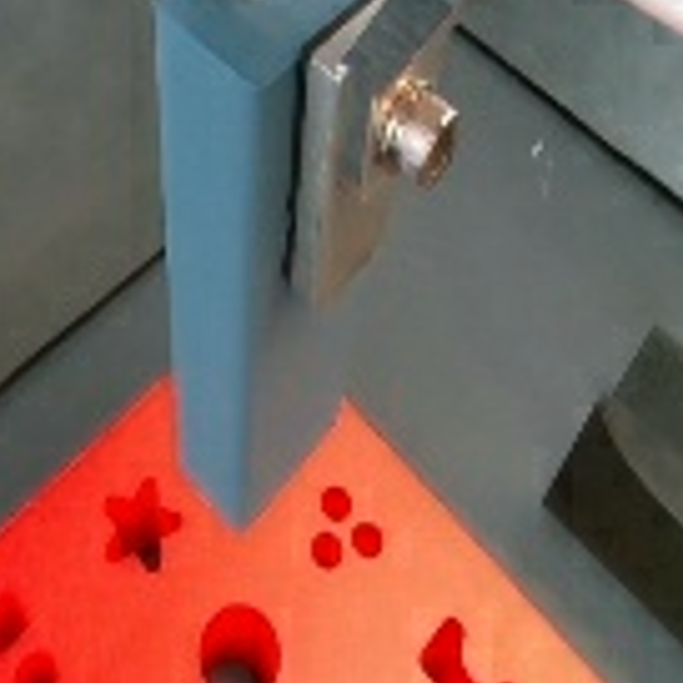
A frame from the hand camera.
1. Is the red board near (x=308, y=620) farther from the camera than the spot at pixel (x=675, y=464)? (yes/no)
No.
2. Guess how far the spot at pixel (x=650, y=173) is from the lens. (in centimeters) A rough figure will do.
Around 61 cm.
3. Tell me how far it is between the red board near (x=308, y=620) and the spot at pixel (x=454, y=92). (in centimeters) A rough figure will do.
Around 38 cm.
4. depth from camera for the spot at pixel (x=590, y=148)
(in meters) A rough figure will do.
Around 0.62 m.
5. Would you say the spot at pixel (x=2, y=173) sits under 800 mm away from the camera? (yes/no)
Yes.
